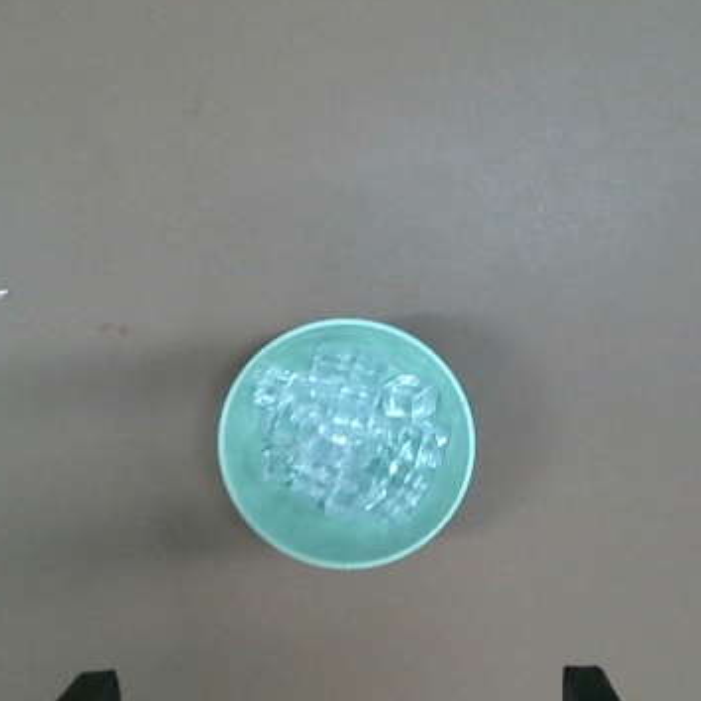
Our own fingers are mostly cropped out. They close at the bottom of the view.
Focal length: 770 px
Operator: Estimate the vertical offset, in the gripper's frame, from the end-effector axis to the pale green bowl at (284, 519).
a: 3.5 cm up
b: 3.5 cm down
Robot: b
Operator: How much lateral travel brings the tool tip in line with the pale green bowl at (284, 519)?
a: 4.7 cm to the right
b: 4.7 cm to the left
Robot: b
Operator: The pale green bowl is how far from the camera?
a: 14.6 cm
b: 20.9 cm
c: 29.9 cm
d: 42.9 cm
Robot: d
